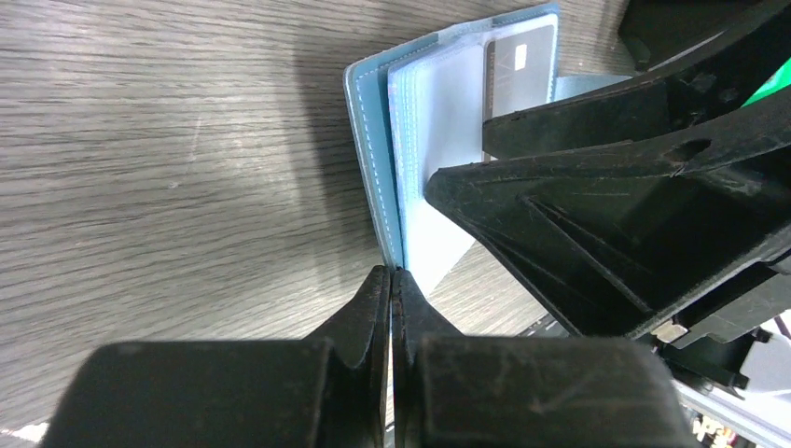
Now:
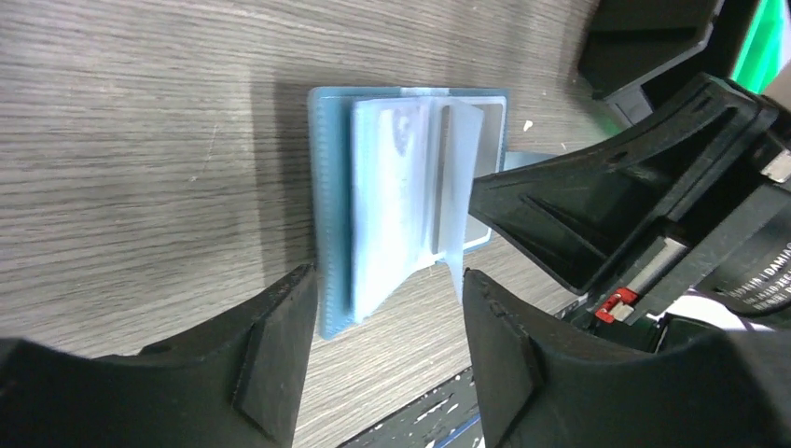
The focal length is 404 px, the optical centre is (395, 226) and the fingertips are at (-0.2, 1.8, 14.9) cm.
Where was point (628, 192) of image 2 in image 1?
[689, 206]
